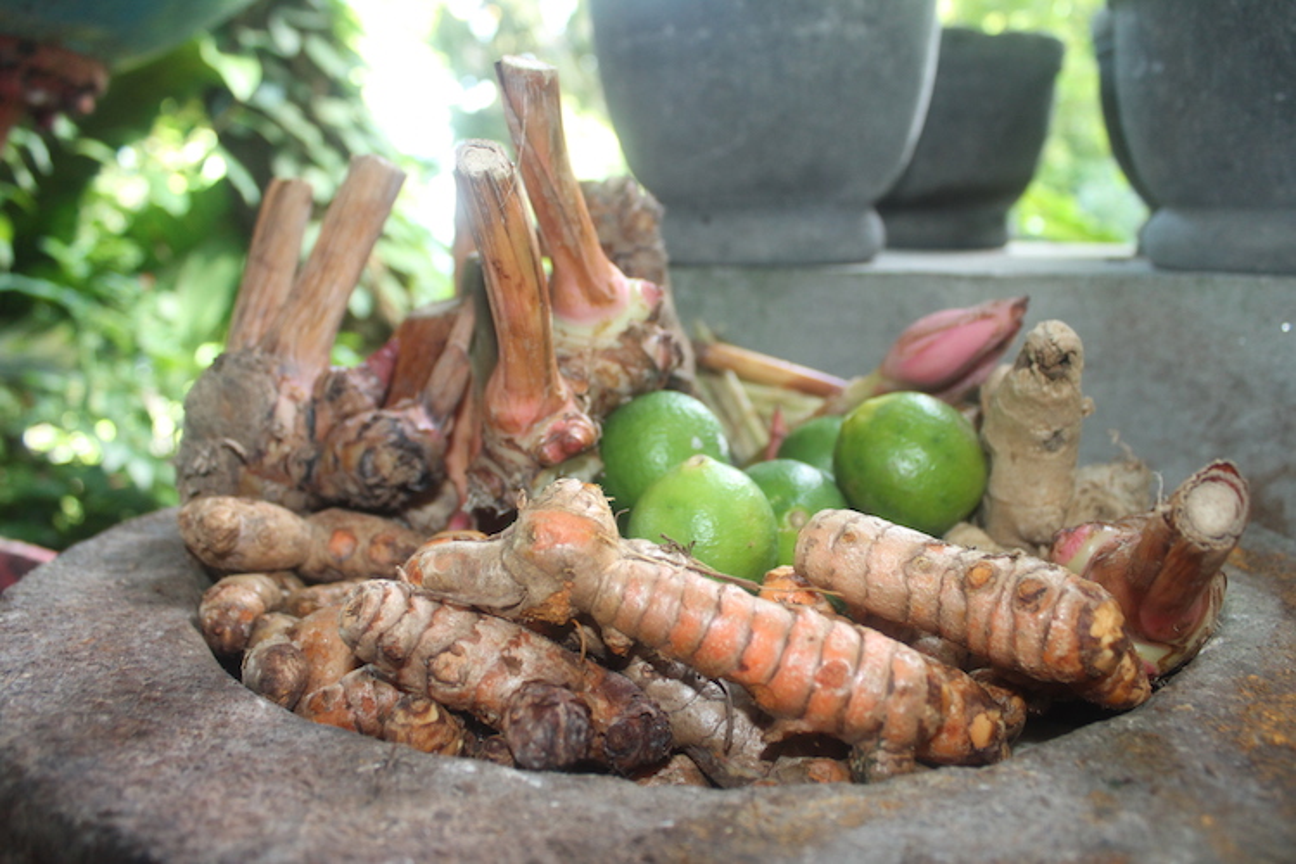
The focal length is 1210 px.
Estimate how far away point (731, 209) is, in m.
0.50
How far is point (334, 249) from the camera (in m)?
0.38
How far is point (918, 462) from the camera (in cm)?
33.6
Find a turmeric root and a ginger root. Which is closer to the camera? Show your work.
Turmeric root: pixel (731, 635), depth ≈ 25.9 cm
Ginger root: pixel (1034, 438), depth ≈ 33.5 cm
Depths: 25.9 < 33.5
Answer: turmeric root
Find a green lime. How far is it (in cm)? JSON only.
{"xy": [911, 462], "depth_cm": 33.5}
